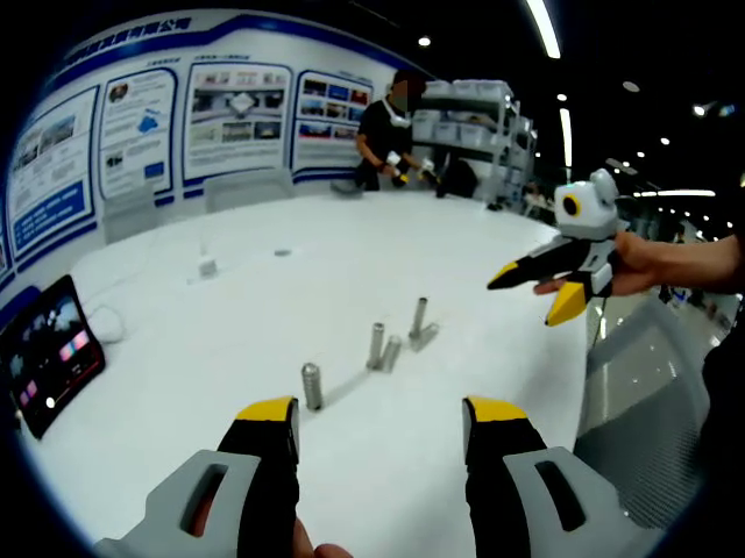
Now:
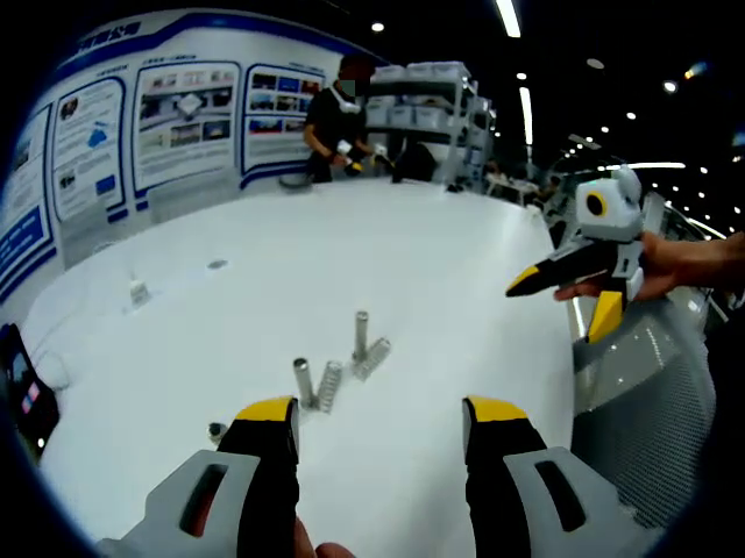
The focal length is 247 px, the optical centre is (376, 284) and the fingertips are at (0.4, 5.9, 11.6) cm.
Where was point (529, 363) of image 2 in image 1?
[547, 363]
